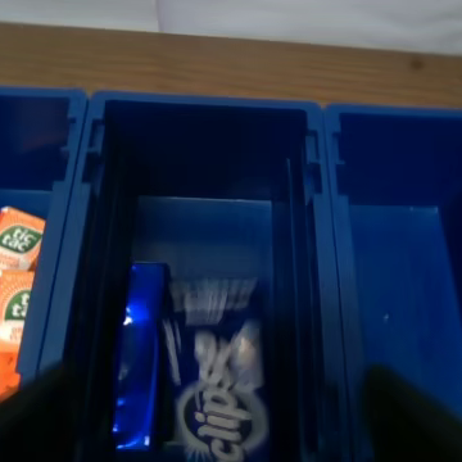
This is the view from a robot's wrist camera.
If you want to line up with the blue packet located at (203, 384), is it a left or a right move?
I'd say left.
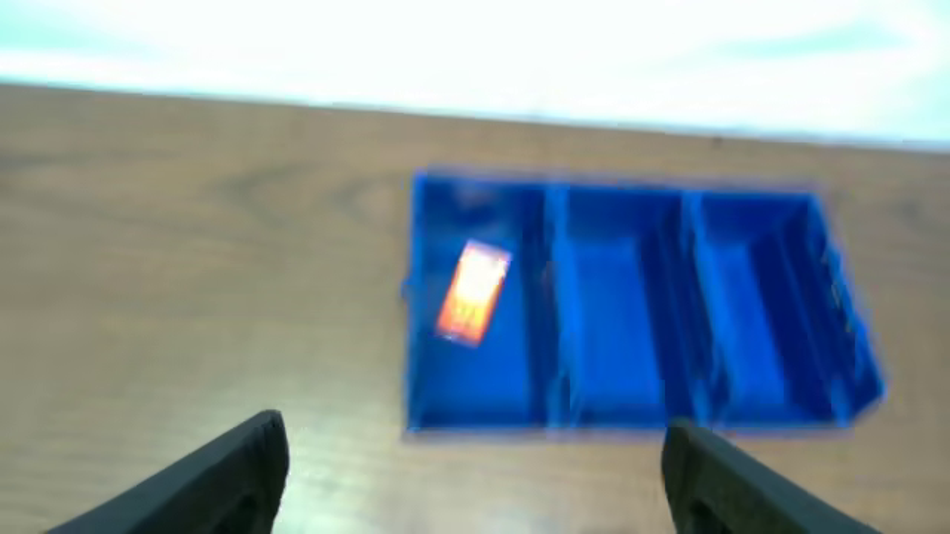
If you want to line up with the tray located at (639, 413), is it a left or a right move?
I'd say right.
